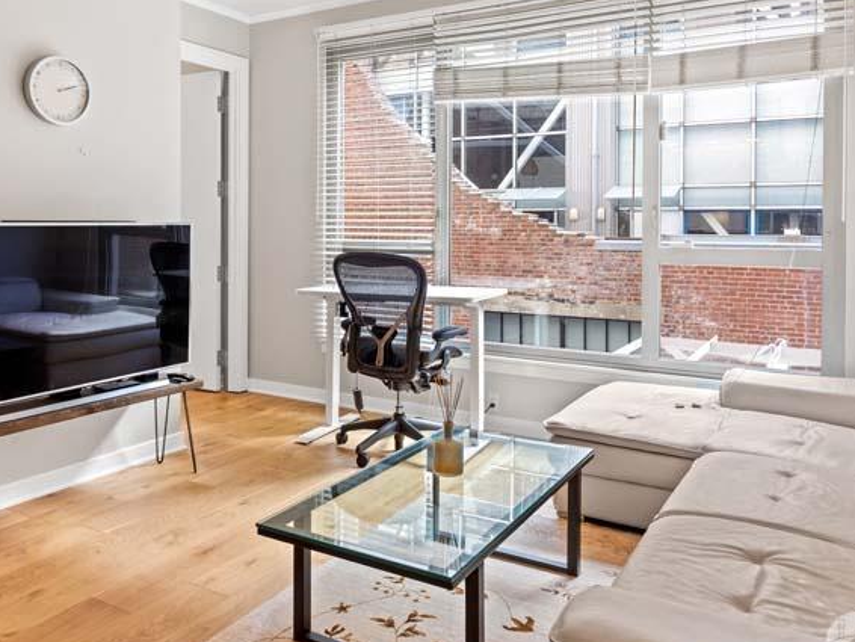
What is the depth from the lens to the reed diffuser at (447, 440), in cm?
255.5
